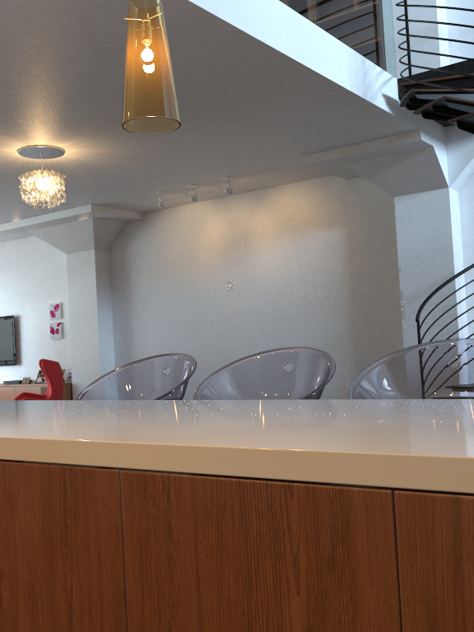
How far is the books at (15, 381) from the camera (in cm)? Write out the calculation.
Endpoints: (3, 382), (31, 380)
Physical span ≈ 46.1 cm
Span in pixels = sqrt((31 - 3)^2 + (382 - 380)^2) = 28 px
Focal length ≈ 730 px
Distance = focal length * physical span / span in pixels = 730 * 46.1 / 28 = 1201.9 cm
